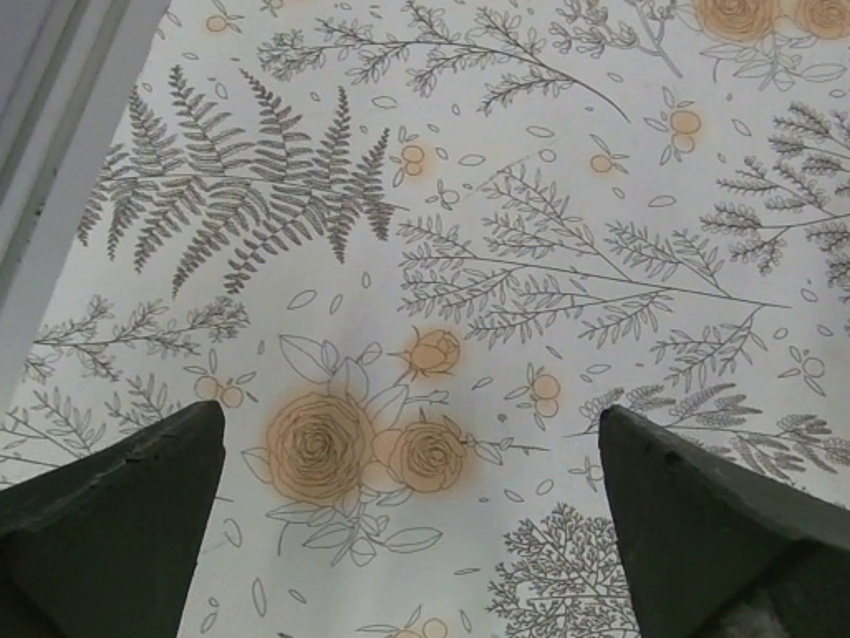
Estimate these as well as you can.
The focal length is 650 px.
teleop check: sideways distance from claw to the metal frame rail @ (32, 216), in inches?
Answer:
left by 6.3 in
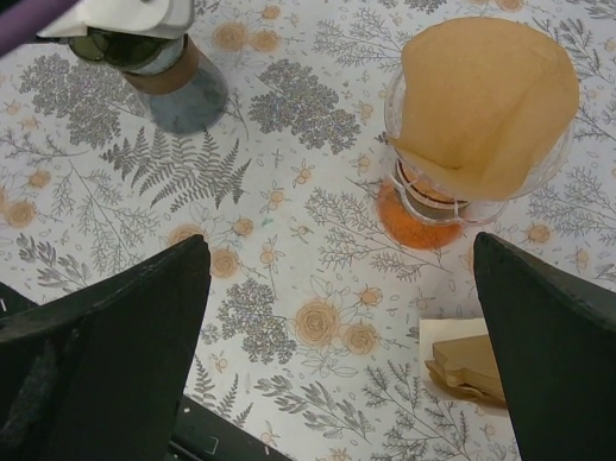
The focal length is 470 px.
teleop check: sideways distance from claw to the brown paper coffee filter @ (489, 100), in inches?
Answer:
right by 3.7 in
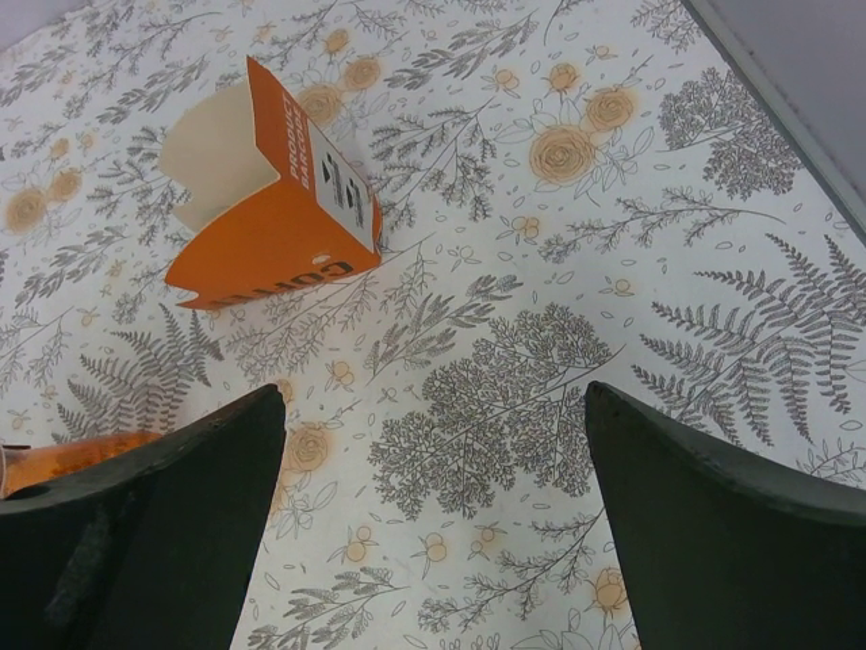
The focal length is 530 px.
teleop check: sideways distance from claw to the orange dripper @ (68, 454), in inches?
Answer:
left by 8.2 in
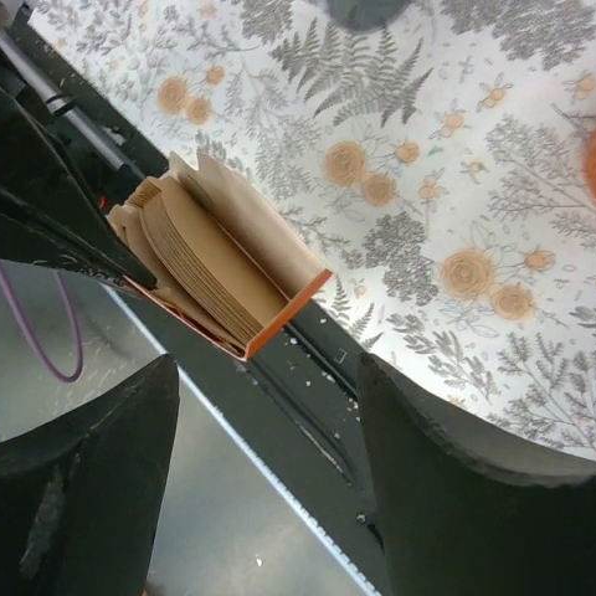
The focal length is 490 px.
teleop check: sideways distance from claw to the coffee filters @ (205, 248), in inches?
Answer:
left by 1.1 in
